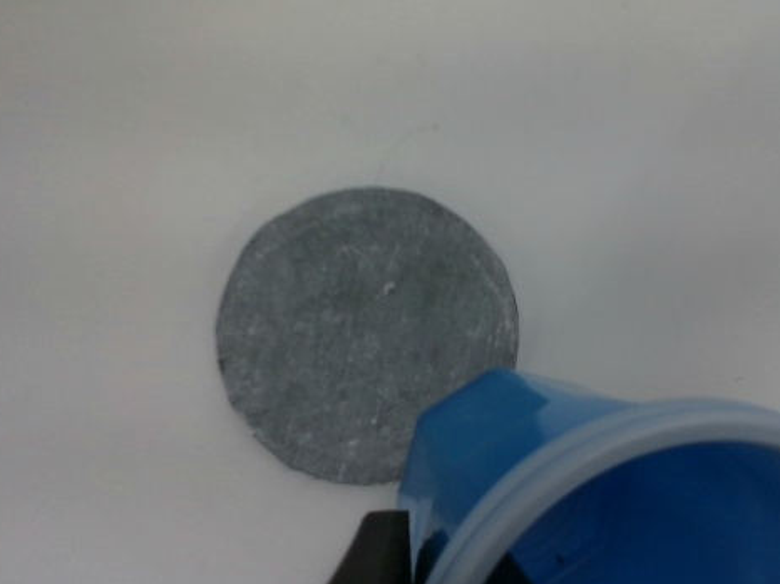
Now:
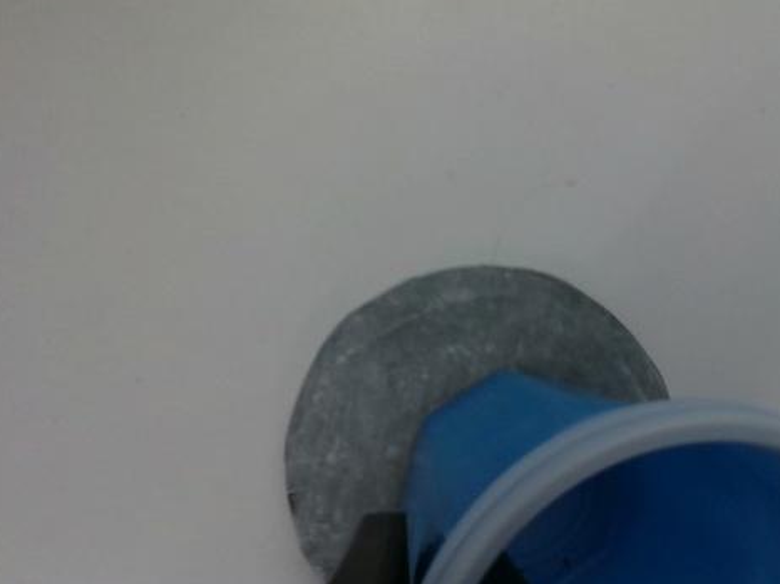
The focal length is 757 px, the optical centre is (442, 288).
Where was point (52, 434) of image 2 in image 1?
[34, 312]
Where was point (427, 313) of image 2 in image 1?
[325, 221]
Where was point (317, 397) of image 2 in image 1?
[240, 284]
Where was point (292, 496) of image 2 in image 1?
[221, 360]
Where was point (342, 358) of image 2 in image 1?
[260, 255]
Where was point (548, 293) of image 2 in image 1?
[417, 207]
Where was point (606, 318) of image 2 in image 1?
[462, 226]
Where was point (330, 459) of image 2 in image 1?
[251, 331]
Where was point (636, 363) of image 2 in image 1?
[485, 260]
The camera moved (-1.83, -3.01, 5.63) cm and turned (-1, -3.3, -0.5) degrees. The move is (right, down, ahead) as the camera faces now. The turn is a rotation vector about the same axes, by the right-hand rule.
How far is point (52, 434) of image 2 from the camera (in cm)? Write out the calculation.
In image 1: (34, 312)
Lens distortion: small
Corrected for the turn = (34, 312) rotated by (1, 3.3, 0.5) degrees = (89, 295)
Disparity in y = 295 − 434 = -139 px
Pixels from centre = 295 − 288 = 7 px
Depth = (focal length × move down − pixels from centre × move ahead) ÷ disparity = (757 × (-3.01) − 7 × 5.63) ÷ (-139) = (-2278.57 − 39.41) ÷ (-139) = -2317.98 ÷ (-139) = 16.7 cm
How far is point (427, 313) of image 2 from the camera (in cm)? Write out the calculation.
In image 1: (325, 221)
Lens distortion: small
Corrected for the turn = (325, 221) rotated by (1, 3.3, 0.5) degrees = (370, 207)
Disparity in y = 207 − 313 = -106 px
Pixels from centre = 207 − 288 = -81 px
Depth = (focal length × move down − pixels from centre × move ahead) ÷ disparity = (757 × (-3.01) − (-81) × 5.63) ÷ (-106) = (-2278.57 − (-456.03)) ÷ (-106) = -1822.54 ÷ (-106) = 17.2 cm
